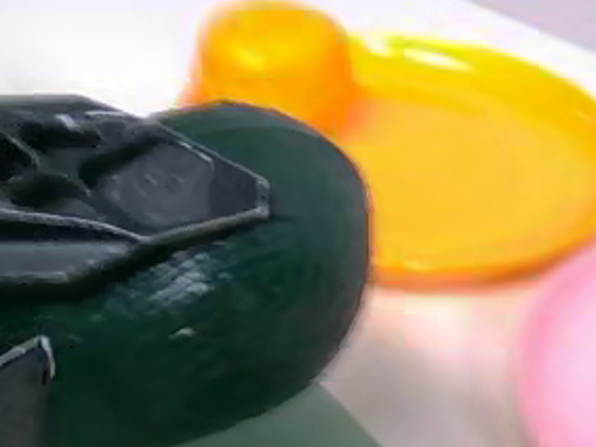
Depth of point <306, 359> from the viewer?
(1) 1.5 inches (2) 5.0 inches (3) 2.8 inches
2
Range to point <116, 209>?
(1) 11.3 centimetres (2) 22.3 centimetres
1
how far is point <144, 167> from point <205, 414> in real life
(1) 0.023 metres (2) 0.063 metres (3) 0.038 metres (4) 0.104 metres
3
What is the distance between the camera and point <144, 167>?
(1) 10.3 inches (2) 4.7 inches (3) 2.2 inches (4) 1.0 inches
2
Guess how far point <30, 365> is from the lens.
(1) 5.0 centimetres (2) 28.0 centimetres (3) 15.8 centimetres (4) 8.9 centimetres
4
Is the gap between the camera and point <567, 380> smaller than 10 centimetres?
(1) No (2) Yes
1
